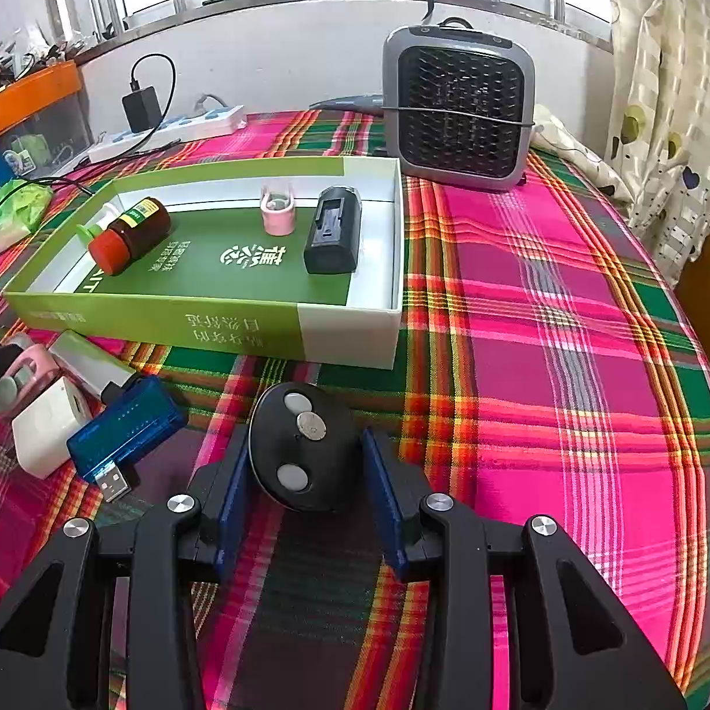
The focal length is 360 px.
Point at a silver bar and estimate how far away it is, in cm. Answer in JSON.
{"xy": [91, 363], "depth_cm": 15.5}
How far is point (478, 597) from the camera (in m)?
0.048
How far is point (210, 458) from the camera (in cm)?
13.0
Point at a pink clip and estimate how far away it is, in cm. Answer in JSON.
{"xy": [277, 212], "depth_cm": 20.5}
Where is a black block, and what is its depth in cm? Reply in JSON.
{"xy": [334, 229], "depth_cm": 18.2}
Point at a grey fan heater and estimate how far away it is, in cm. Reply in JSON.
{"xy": [459, 108], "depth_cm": 19.5}
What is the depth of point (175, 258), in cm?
21.5
